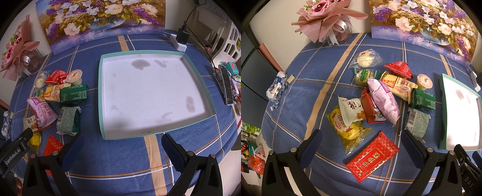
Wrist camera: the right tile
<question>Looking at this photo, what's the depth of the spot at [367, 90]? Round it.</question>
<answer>Around 0.20 meters.</answer>
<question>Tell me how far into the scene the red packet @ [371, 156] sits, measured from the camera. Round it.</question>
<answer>It's 0.17 meters away.</answer>
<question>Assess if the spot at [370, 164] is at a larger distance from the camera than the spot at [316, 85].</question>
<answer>no</answer>
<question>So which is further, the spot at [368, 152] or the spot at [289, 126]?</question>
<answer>The farther one is the spot at [289, 126].</answer>
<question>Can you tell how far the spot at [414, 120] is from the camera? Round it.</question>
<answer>Looks like 0.17 meters.</answer>
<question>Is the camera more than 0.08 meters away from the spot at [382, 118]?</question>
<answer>yes</answer>
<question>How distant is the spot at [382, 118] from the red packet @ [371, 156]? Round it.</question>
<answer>roughly 0.08 meters</answer>
